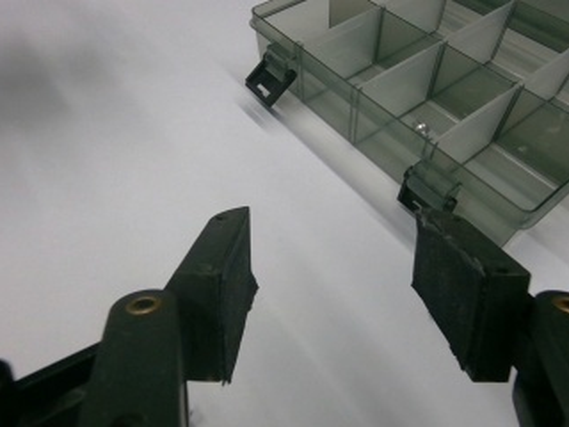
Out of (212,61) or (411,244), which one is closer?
(411,244)

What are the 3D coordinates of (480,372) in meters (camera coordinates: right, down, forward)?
(0.035, 0.029, 0.067)

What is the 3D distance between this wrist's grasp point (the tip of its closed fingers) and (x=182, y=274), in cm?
5.3

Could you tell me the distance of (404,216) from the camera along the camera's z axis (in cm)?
19.4

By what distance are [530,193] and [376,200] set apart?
0.080 metres

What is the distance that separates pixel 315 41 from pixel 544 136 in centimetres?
13.0

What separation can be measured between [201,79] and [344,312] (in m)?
0.189

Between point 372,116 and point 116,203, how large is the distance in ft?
0.470

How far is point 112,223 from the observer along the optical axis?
0.206 metres

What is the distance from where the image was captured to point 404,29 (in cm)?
22.4

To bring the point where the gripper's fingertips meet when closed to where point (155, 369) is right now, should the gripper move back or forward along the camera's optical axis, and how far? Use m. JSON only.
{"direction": "back", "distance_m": 0.057}

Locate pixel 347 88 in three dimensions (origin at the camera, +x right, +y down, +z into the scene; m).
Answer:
(0.032, -0.063, 0.191)

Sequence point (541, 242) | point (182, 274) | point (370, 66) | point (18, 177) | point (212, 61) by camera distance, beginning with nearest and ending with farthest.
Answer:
point (182, 274) → point (541, 242) → point (18, 177) → point (370, 66) → point (212, 61)

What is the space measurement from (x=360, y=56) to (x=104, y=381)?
24.3 centimetres

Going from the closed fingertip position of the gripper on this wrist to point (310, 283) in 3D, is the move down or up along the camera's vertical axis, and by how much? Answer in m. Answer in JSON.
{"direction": "down", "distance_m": 0.024}

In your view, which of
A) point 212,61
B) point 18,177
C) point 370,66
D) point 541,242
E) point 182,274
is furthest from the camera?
point 212,61

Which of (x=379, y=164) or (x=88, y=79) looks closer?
(x=379, y=164)

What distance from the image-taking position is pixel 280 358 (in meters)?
0.160

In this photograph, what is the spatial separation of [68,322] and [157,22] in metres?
0.246

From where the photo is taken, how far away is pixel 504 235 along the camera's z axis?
0.516ft

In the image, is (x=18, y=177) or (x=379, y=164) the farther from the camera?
(x=18, y=177)

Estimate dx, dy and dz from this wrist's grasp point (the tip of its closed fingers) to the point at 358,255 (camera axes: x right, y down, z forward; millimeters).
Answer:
(22, 12, 72)

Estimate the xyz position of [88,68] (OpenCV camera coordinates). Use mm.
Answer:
(-143, -106, 286)

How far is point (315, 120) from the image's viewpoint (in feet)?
0.782

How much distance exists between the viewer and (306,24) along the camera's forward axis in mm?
266

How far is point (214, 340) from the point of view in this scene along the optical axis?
71 millimetres

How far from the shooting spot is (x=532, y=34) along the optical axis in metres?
0.226
